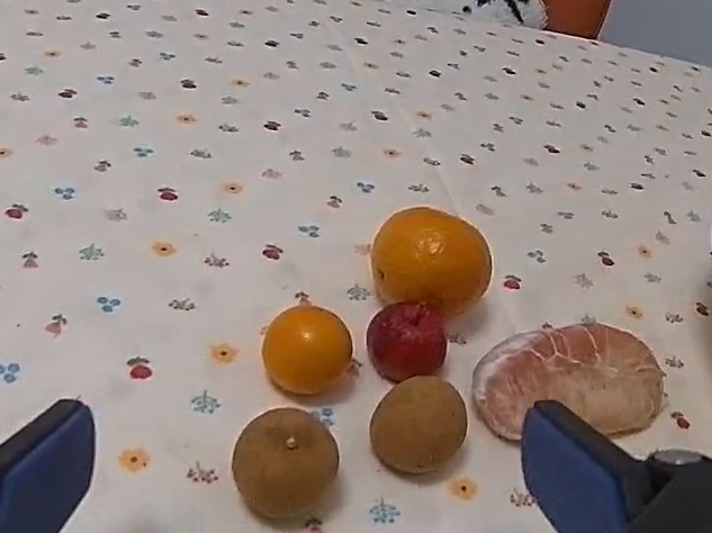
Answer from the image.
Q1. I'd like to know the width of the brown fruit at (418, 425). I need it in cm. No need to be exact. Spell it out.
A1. Three centimetres.

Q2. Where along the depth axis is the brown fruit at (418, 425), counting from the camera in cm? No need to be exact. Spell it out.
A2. Twenty-one centimetres.

